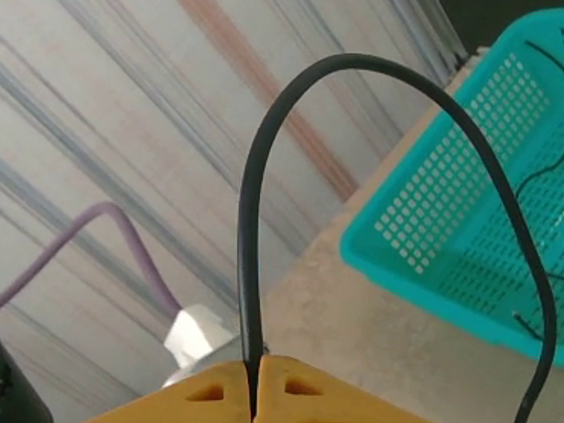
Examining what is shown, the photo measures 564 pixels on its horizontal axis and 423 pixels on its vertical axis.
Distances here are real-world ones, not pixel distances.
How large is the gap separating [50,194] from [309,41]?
1.248ft

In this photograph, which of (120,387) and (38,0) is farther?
(120,387)

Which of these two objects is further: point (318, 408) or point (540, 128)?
point (540, 128)

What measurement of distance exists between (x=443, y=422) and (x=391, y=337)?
10.8cm

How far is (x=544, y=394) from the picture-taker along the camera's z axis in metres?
0.497

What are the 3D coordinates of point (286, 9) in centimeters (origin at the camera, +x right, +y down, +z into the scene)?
(0.6, -25.8, 75.4)

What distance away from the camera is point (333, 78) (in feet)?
2.688

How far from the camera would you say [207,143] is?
0.753 metres

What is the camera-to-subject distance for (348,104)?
2.772ft

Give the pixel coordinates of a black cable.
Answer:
(250,239)

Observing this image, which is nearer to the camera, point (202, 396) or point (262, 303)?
point (202, 396)

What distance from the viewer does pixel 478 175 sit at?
64.8cm

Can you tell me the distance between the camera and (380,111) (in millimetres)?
876

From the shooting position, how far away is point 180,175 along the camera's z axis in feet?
2.445

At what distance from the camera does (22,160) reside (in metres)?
0.645

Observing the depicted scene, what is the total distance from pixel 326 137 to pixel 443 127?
24.5cm

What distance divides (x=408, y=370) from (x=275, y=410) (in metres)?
0.537

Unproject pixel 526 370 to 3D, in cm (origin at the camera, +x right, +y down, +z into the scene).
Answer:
(20.4, 13.2, 51.8)
